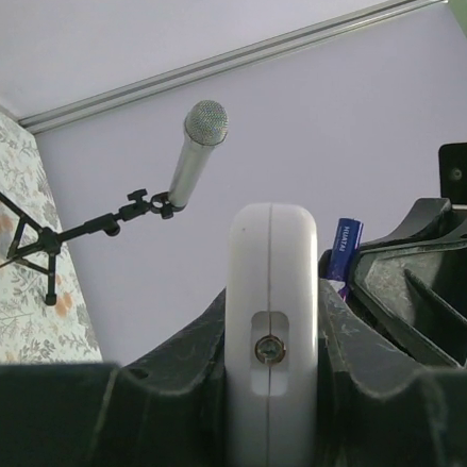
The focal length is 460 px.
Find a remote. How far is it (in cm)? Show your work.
Position in the image: (271, 289)
Edges: (226, 341), (316, 341)
Size in pixels = 316 - 226 = 90 px
Real size ~ 1.6 cm
Depth = focal length * real size / size in pixels = 460 * 1.6 / 90 = 8.2 cm
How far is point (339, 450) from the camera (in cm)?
8.0
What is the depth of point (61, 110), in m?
0.919
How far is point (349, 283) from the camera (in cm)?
18.5
